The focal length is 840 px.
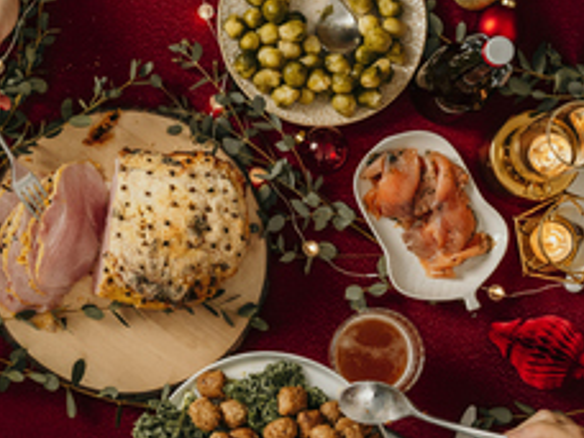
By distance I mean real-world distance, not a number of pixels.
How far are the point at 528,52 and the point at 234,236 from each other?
43.7 inches

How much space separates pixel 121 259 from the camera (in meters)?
2.00

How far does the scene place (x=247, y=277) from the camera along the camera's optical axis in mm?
2278

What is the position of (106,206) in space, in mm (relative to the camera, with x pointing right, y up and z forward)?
(-473, 31, 2101)

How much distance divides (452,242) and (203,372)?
2.46 feet

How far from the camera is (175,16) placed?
239 centimetres

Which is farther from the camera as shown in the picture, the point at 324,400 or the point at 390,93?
the point at 390,93

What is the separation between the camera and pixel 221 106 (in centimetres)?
230

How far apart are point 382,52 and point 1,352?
1.32 m

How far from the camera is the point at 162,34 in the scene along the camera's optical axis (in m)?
2.38

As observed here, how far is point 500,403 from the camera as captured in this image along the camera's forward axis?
252cm

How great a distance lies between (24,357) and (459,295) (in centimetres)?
117

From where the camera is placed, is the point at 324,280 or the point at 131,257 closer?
the point at 131,257

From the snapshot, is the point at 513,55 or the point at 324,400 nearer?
the point at 324,400

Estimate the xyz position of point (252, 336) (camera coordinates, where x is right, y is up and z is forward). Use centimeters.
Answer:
(-12, -33, 237)

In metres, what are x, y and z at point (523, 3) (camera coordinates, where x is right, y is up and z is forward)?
(0.66, 0.63, 2.62)

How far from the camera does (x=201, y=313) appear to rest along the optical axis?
7.34ft

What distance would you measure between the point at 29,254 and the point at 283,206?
73cm

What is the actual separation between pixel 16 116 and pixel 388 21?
3.43 ft

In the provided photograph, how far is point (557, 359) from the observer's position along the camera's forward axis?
2451 mm

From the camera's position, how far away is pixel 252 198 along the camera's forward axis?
2292 millimetres
